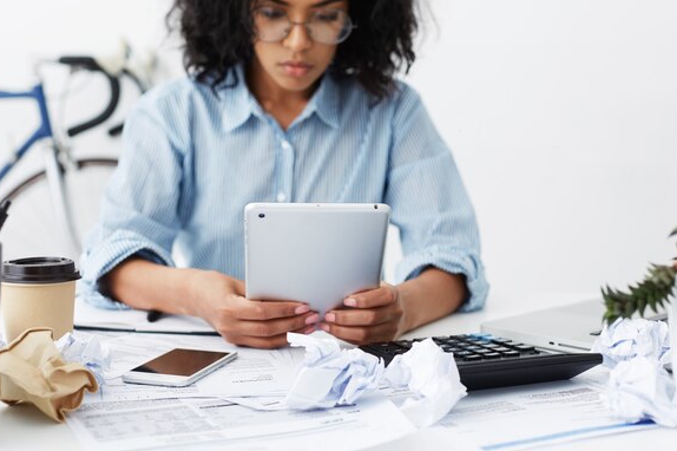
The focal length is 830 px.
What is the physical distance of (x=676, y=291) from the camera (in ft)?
1.88

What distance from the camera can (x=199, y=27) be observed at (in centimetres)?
153

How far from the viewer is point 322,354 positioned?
67cm

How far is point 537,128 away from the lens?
8.24ft

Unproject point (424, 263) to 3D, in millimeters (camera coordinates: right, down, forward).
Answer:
(129, 58, 1259)

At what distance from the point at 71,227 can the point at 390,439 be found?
2.29 meters

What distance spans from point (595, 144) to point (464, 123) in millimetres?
406

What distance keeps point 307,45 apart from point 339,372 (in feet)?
2.52

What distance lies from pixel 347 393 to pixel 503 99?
6.60 feet

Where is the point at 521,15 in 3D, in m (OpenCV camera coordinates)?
(0.55, -0.63, 2.49)

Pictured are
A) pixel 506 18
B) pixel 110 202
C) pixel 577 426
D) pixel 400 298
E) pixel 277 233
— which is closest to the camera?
pixel 577 426

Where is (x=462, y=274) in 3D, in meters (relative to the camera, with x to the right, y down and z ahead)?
(0.18, 0.07, 1.24)

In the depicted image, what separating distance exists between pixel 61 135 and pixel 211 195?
4.85ft

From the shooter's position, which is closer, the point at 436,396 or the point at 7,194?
the point at 436,396

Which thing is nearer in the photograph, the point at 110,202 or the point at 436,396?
the point at 436,396

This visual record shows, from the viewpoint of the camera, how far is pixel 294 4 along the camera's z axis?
131 cm

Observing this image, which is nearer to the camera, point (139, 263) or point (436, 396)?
point (436, 396)

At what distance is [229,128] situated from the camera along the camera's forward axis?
1.45 meters

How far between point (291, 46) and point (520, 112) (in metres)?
1.36

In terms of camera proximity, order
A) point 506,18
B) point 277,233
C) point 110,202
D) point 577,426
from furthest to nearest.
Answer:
point 506,18, point 110,202, point 277,233, point 577,426

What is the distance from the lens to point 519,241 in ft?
8.58

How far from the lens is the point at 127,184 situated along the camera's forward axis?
1.34 meters

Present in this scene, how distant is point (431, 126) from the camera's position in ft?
5.05
